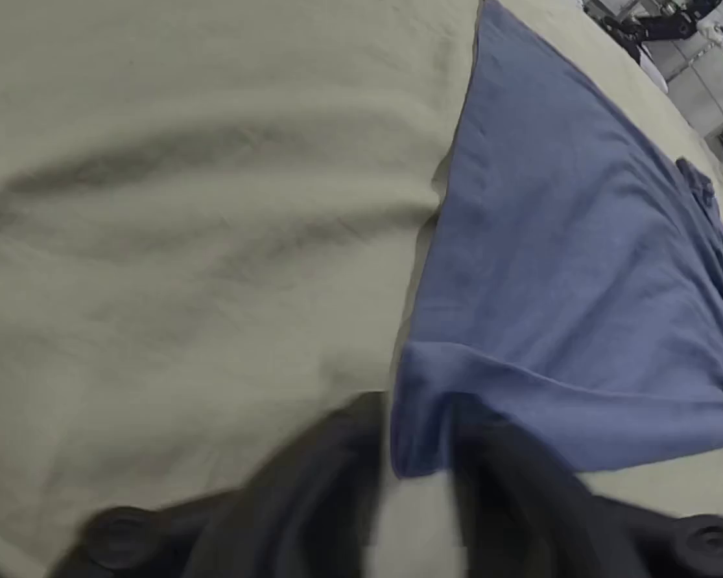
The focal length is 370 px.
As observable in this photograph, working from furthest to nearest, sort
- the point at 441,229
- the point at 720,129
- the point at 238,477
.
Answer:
the point at 720,129 → the point at 441,229 → the point at 238,477

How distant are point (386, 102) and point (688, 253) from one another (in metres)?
0.370

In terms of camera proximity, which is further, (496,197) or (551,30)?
(551,30)

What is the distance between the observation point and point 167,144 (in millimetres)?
124

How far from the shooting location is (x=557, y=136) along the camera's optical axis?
0.239 meters

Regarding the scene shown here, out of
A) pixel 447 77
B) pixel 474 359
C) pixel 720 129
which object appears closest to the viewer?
pixel 474 359

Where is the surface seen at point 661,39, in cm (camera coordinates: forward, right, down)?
(152.5, 202.4, -169.1)

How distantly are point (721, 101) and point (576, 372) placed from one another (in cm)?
335.3

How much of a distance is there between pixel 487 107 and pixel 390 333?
17.7 centimetres

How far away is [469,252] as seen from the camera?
16.4 cm

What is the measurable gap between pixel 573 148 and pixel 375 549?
29.1 cm

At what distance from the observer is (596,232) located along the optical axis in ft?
0.668

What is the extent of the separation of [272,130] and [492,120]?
151 mm

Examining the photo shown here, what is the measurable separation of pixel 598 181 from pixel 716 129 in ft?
9.911

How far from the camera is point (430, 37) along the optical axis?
227mm

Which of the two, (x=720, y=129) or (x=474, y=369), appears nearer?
(x=474, y=369)

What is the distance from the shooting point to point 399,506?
0.386ft

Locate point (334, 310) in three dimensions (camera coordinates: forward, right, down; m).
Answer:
(0.135, -0.010, 0.008)

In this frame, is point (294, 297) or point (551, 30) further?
point (551, 30)

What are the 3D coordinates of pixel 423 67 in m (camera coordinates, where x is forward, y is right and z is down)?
(0.207, 0.036, -0.144)

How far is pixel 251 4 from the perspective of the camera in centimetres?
16.7

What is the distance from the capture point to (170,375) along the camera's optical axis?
10.5cm

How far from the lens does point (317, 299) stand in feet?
0.441
